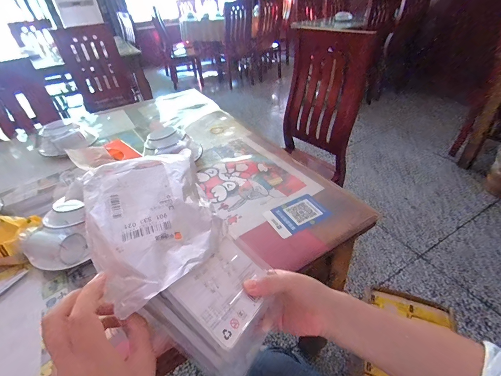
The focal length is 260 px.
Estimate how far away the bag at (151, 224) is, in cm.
31.9
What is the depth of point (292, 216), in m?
0.53
